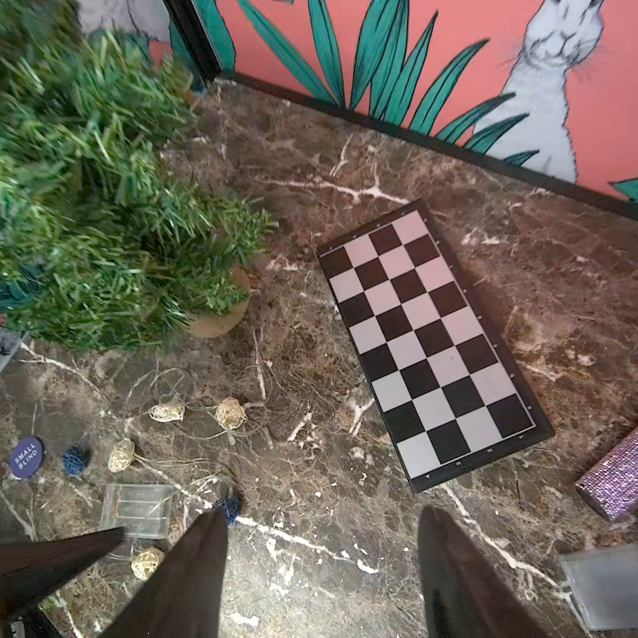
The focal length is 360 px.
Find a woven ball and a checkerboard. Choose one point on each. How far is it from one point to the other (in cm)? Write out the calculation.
Woven ball: at (120, 457), depth ≈ 42.1 cm
Checkerboard: at (461, 410), depth ≈ 35.9 cm
Gap across the image ≈ 38.1 cm
Depth gap = 42.1 - 35.9 = 6.2 cm
Straight-line distance = √(gap across the image² + depth gap²) = √(38.1² + 6.2²) = 38.6 cm
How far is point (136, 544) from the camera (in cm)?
40.8
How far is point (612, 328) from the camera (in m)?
0.379
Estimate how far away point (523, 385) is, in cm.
35.4
